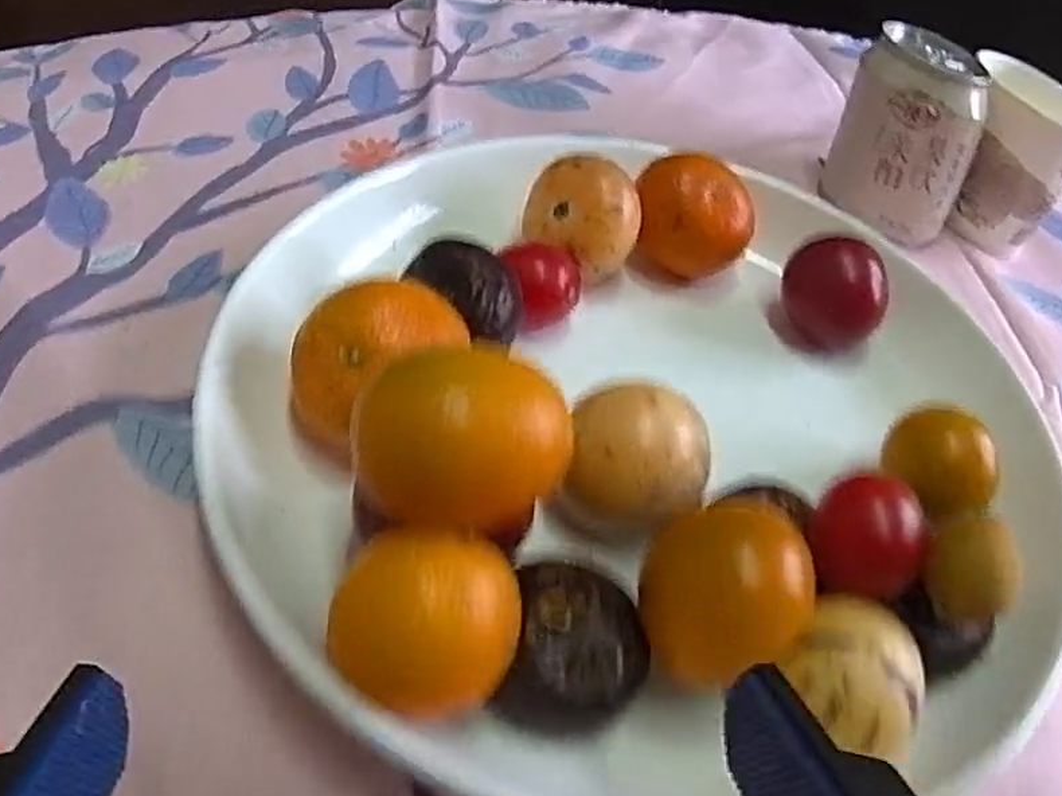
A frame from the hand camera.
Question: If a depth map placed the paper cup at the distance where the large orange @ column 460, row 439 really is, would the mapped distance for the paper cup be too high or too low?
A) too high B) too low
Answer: B) too low

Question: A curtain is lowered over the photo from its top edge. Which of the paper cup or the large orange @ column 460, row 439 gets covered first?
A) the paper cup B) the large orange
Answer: A) the paper cup

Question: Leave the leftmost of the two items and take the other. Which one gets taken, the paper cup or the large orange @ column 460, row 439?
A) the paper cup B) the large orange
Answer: A) the paper cup

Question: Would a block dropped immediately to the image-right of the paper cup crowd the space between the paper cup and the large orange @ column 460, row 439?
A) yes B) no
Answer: B) no

